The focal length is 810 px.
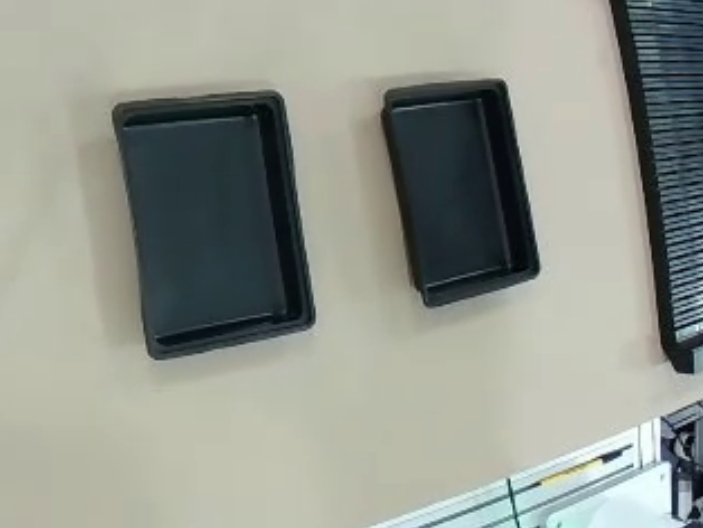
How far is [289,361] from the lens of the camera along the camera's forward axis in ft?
2.165

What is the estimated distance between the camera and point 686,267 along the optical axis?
2.892ft

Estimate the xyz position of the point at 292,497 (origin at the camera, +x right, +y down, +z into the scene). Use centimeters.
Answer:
(-4.8, 19.7, 65.9)

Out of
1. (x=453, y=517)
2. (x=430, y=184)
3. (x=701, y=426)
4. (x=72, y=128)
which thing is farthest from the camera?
(x=701, y=426)

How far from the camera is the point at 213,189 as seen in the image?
62.6 centimetres

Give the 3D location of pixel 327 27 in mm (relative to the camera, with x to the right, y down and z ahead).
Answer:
(-17, -204, 679)

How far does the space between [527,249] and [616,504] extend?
0.465 meters

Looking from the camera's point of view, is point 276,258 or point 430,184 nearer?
point 276,258

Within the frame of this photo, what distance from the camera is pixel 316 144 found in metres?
0.674

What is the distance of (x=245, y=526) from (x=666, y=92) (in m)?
0.655

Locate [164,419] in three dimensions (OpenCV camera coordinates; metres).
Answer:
(-0.144, 0.120, 0.606)

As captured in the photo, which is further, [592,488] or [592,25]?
[592,488]

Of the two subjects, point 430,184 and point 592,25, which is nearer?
point 430,184

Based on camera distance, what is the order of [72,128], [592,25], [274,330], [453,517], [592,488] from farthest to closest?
[592,488] → [453,517] → [592,25] → [274,330] → [72,128]

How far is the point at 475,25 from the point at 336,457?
42.7 centimetres

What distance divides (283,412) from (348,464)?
0.080m

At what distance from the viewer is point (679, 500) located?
220.3cm

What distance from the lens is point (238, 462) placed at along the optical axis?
63.5 centimetres

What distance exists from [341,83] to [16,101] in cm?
27.3

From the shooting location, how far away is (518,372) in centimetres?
78.0

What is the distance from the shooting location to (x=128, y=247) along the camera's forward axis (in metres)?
0.593

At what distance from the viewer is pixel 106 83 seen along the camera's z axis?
0.585 m

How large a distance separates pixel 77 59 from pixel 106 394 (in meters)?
0.257
